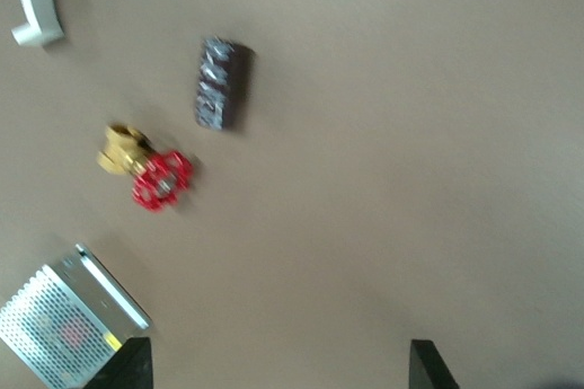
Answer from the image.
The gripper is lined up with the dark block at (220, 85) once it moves fifty-one millimetres to the left and one hundred twenty-eight millimetres up.
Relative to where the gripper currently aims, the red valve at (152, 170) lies one hundred three millimetres to the left and sixty-eight millimetres up.
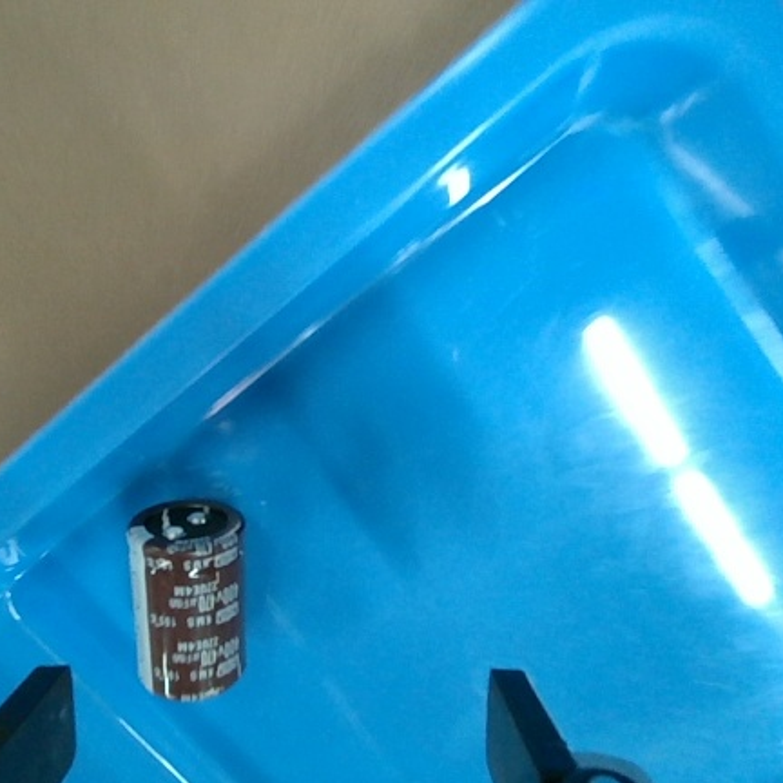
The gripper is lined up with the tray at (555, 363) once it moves sixty-seven millimetres to the right and eighty-one millimetres up.
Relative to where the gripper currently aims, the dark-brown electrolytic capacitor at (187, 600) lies twenty-four millimetres to the left and twenty-two millimetres up.
